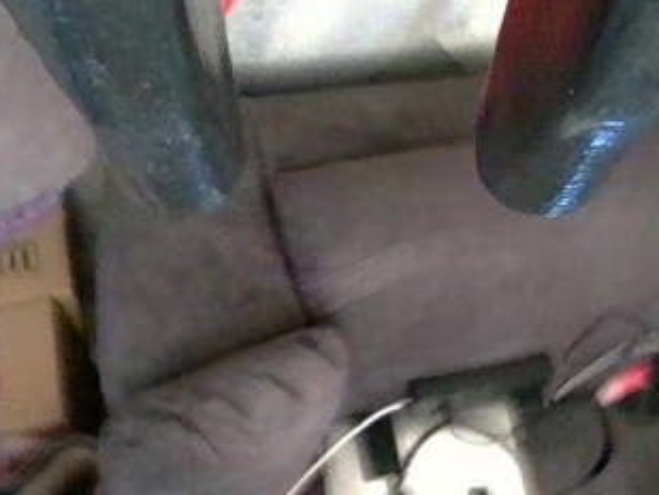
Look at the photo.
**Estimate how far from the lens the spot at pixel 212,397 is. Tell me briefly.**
Somewhere near 0.866 meters.

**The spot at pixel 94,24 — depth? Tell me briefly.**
Somewhere near 0.062 meters.

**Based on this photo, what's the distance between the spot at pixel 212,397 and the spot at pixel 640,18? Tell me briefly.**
roughly 0.832 meters

